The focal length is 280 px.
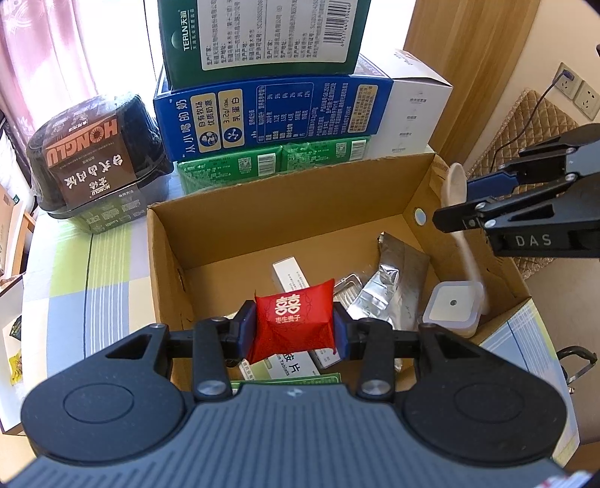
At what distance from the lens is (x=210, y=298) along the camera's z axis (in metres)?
0.32

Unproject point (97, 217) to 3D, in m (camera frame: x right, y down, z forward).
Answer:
(-0.274, -0.030, 0.316)

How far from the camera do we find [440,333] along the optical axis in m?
0.08

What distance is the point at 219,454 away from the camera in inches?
1.54

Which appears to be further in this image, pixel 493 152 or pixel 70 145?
pixel 493 152

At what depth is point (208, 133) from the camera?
0.943 ft

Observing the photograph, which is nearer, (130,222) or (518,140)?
(130,222)

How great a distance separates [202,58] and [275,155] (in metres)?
0.16

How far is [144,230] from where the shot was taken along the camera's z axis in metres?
0.36

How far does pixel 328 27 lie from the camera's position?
21.6 centimetres

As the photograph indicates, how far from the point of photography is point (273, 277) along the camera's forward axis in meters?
0.33

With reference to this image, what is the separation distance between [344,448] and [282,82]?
11.86 inches

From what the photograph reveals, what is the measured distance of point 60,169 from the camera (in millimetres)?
228

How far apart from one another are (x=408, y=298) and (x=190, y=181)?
289mm

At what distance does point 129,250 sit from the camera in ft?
1.12

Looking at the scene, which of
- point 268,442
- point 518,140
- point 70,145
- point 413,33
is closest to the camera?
point 268,442

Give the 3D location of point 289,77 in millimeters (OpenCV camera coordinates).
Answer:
(-6, -171, 261)

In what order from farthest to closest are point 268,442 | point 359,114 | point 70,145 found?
point 359,114, point 70,145, point 268,442

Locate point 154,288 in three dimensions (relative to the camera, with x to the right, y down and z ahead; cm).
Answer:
(-10.5, 3.7, 18.8)

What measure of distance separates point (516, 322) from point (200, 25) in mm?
561

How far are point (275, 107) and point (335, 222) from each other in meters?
0.17

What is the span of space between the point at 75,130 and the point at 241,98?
0.19 metres

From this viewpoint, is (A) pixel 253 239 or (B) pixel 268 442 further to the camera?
(A) pixel 253 239
